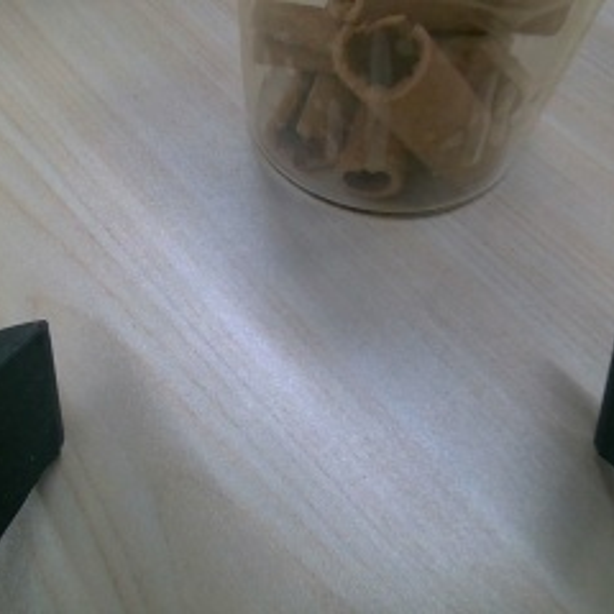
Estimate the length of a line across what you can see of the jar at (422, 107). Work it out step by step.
Physical span ≈ 5.9 cm
Opposite edges: (246, 107), (541, 107)
Span in pixels = 541 - 246 = 295 px
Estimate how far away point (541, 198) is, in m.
0.120
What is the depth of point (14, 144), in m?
0.127
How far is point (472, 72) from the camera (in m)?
0.092
